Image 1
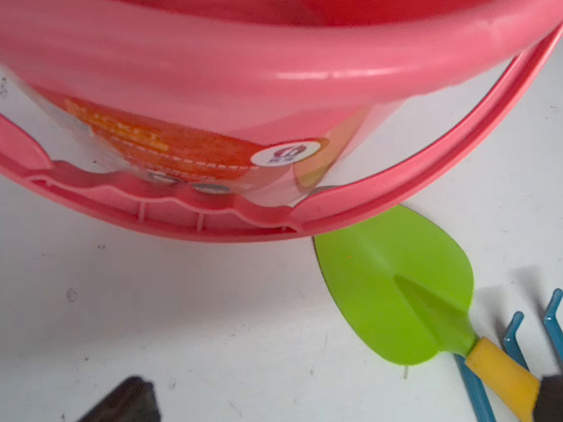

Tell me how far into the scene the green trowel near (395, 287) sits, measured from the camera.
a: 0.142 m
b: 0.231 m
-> b: 0.231 m
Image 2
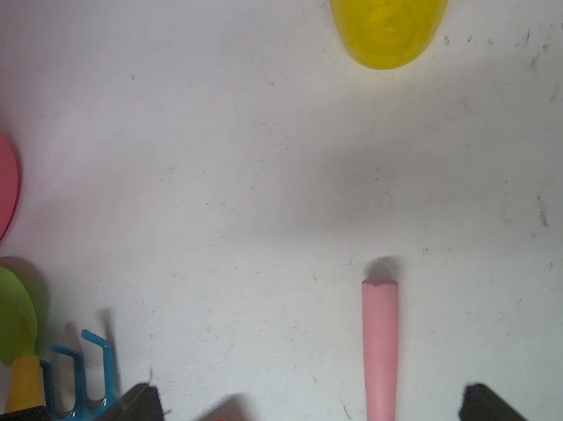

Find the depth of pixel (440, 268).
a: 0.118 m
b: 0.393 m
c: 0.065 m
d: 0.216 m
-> d: 0.216 m
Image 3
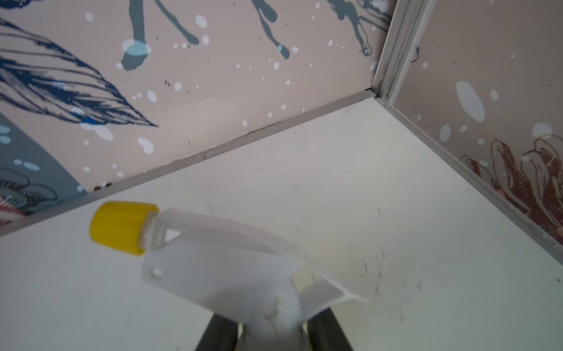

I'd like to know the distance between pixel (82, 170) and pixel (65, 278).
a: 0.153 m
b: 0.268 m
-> a: 0.153 m
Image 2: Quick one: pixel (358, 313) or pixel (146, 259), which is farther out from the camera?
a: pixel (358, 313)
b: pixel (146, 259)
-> b: pixel (146, 259)
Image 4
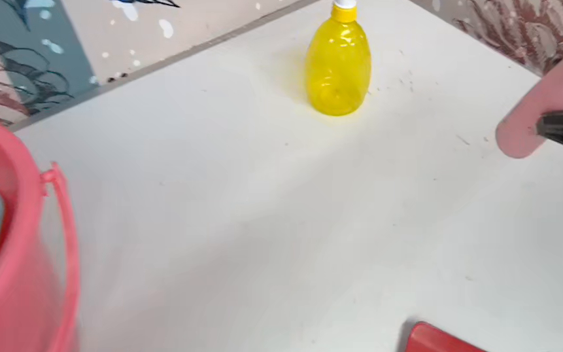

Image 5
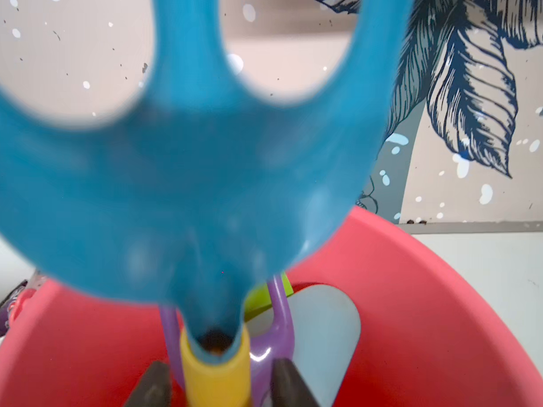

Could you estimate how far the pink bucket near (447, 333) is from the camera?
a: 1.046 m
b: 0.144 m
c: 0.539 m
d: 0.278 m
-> b: 0.144 m
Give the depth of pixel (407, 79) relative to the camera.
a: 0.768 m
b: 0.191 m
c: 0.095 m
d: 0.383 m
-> d: 0.383 m
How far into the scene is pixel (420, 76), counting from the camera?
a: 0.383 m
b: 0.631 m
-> a: 0.383 m
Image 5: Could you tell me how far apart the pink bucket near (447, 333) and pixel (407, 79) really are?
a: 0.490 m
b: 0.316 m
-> b: 0.316 m
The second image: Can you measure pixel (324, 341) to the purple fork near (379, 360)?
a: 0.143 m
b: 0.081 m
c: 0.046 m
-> c: 0.046 m
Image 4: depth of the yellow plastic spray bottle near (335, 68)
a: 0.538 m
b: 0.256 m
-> a: 0.538 m
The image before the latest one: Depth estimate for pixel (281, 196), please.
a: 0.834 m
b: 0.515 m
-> b: 0.515 m
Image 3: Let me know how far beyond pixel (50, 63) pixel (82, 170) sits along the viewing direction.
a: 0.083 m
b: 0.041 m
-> a: 0.083 m
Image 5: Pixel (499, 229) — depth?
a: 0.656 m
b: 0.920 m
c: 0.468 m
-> c: 0.468 m
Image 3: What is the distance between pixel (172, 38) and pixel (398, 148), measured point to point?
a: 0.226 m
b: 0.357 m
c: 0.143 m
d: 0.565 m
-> b: 0.357 m
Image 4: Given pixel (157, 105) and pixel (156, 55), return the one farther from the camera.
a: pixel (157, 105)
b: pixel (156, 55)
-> b: pixel (156, 55)
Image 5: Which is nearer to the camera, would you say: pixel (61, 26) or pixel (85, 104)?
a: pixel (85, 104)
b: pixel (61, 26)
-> b: pixel (61, 26)
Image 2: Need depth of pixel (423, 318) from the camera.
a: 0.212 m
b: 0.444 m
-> a: 0.212 m
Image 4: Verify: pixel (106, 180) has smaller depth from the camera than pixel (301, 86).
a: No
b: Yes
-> b: Yes
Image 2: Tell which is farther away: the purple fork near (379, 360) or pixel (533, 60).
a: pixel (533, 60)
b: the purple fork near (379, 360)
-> a: pixel (533, 60)
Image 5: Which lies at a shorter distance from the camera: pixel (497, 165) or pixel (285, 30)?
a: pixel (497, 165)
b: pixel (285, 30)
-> b: pixel (285, 30)
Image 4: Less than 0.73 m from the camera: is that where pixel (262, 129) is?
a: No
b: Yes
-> b: Yes
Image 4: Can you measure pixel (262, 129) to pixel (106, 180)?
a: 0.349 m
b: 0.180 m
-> b: 0.180 m
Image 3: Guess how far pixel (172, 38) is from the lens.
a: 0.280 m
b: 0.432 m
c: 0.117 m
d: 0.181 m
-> a: 0.280 m
